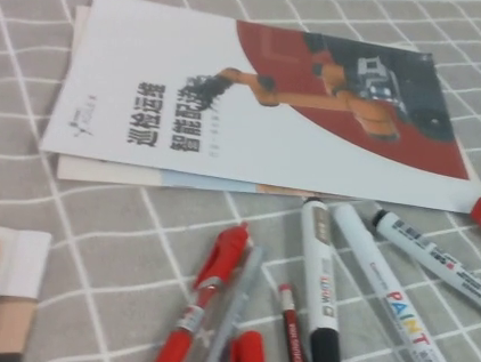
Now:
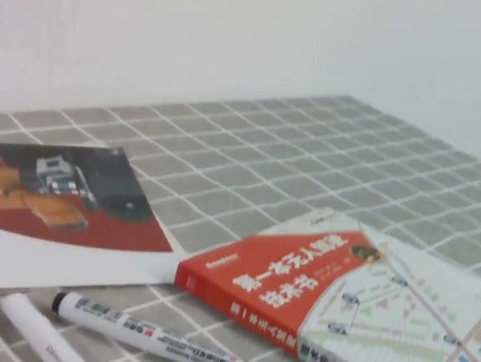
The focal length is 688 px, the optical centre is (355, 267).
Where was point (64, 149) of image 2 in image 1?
[381, 49]
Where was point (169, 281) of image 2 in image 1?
[464, 211]
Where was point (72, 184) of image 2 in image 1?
[387, 90]
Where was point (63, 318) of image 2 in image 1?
[379, 233]
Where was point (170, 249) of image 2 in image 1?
[467, 176]
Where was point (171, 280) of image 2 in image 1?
[467, 211]
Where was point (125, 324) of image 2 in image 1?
[431, 253]
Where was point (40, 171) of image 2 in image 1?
[361, 73]
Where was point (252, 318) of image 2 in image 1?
out of view
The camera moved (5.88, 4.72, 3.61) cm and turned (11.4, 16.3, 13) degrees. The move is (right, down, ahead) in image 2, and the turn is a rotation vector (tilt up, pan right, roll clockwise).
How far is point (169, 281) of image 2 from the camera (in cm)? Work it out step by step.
In image 1: (464, 211)
Lens distortion: small
With the camera's turn undone = (464, 211) rotated by (-11.4, -16.3, -13) degrees = (268, 347)
Parallax in x = 268 - 169 = 99 px
Pixels from centre = 268 - 355 = -87 px
Depth = (focal length * move right - pixels from centre * move ahead) / parallax = (688 * 5.88 - (-87) * 3.61) / 99 = (4045.44 - (-314.07)) / 99 = 4359.51 / 99 = 44.0 cm
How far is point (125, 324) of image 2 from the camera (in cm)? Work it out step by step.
In image 1: (431, 253)
Lens distortion: small
With the camera's turn undone = (431, 253) rotated by (-11.4, -16.3, -13) degrees = (245, 397)
Parallax in x = 245 - 125 = 120 px
Pixels from centre = 245 - 355 = -110 px
Depth = (focal length * move right - pixels from centre * move ahead) / parallax = (688 * 5.88 - (-110) * 3.61) / 120 = (4045.44 - (-397.1)) / 120 = 4442.54 / 120 = 37.0 cm
